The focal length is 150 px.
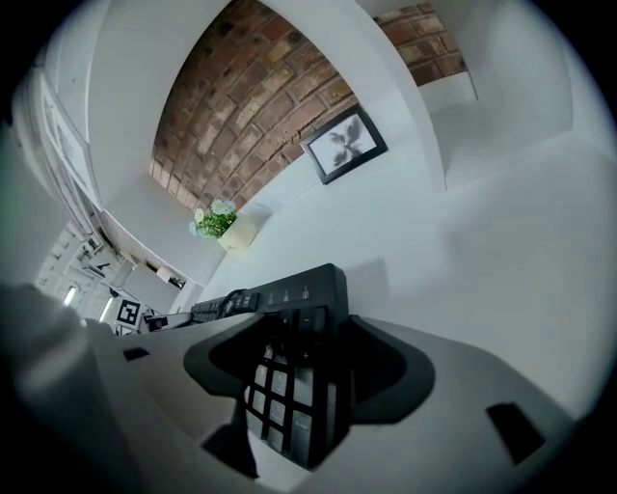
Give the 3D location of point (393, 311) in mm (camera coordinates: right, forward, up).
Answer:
(73, 109, -57)

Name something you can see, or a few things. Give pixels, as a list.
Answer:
- keyboard (299,288)

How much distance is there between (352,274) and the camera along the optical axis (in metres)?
0.157

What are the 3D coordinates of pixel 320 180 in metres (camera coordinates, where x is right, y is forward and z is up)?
(0.030, 0.345, 0.159)

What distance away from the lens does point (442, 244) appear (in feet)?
0.351

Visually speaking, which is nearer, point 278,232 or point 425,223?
point 425,223

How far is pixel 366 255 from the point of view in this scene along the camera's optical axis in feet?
0.520

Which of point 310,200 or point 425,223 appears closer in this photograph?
point 425,223

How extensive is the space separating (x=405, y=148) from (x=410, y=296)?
0.847 feet

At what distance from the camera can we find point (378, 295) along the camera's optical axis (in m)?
0.125

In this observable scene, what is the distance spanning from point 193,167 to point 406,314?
2.362ft

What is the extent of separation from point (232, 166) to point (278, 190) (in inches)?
8.23

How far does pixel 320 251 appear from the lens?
8.32 inches

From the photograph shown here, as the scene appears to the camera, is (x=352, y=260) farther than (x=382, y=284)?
Yes

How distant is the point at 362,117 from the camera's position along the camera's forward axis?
0.225 meters

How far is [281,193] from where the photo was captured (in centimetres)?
40.3

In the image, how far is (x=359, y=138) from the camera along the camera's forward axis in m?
0.248

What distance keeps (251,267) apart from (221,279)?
185 millimetres
